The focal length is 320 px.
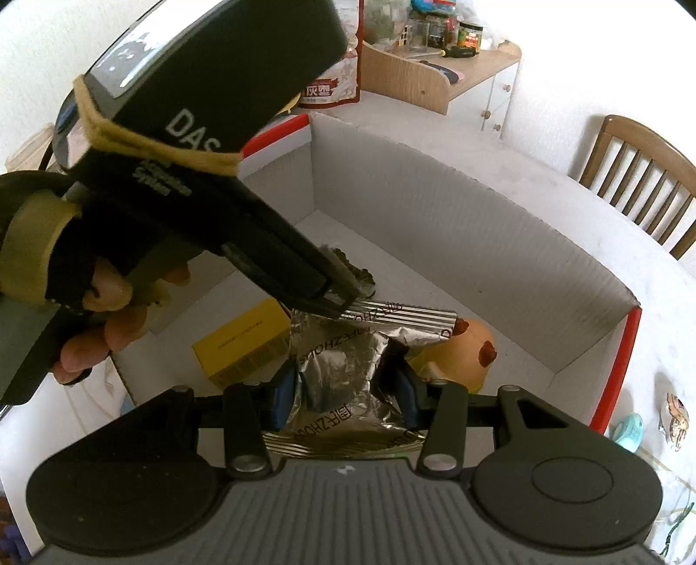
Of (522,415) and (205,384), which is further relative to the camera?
(205,384)

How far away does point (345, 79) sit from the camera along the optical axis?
0.43 metres

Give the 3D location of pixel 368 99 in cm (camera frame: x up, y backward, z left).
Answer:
(32.1, -47.7, -4.1)

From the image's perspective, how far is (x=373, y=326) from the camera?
0.11 metres

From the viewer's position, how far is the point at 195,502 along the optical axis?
0.04 m

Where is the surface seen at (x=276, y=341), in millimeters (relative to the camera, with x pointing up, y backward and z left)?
(-33, -218, 45)

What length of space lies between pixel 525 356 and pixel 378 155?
0.19 metres

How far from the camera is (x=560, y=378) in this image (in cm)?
20.2

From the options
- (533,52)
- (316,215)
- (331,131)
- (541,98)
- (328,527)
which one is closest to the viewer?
(328,527)

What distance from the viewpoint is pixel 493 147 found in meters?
0.40

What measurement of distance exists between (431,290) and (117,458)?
0.25 meters

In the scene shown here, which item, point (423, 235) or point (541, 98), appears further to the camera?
point (541, 98)

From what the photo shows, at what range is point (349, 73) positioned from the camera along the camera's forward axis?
42.2 cm

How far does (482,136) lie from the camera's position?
1.361 ft

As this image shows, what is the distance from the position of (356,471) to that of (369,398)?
54mm

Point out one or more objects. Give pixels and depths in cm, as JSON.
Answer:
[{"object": "yellow carton", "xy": [244, 347], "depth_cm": 20.8}, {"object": "tan plush toy", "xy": [465, 352], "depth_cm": 16.4}, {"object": "crinkled silver foil pouch", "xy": [343, 356], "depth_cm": 11.3}]

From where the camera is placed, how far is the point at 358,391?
110 millimetres

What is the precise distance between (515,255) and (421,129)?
311 millimetres
